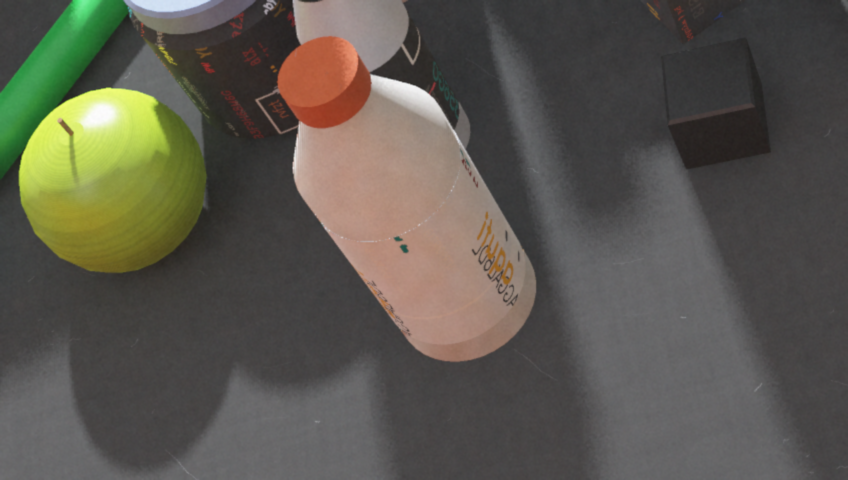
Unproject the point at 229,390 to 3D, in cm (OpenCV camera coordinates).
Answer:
(-8.2, 6.4, 76.9)

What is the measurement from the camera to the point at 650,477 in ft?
2.234

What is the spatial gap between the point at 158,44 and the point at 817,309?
0.301 meters

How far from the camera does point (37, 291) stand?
83.6 centimetres

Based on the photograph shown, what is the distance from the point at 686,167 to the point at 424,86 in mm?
113

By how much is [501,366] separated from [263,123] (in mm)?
172

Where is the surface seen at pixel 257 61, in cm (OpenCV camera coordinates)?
(-7.2, -7.7, 78.7)

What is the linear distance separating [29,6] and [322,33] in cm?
28.3

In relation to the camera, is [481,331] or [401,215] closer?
[401,215]

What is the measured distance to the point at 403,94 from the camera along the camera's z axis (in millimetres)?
650

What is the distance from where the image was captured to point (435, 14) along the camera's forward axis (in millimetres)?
840

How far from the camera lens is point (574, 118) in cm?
78.1

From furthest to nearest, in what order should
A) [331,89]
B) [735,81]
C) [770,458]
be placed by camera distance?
[735,81], [770,458], [331,89]

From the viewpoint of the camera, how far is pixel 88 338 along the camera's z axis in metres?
0.811

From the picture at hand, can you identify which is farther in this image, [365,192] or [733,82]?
[733,82]

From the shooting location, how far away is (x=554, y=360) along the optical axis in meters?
0.722

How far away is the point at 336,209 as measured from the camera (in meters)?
0.651
